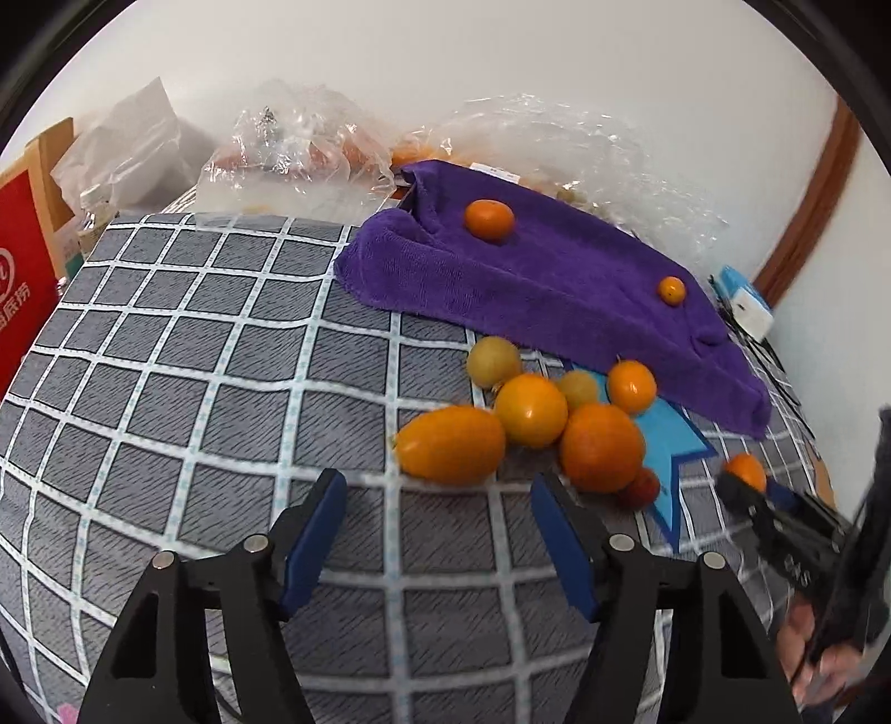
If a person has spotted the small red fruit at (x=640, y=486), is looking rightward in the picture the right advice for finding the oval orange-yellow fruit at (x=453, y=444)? No.
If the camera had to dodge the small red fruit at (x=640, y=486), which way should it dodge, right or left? Left.
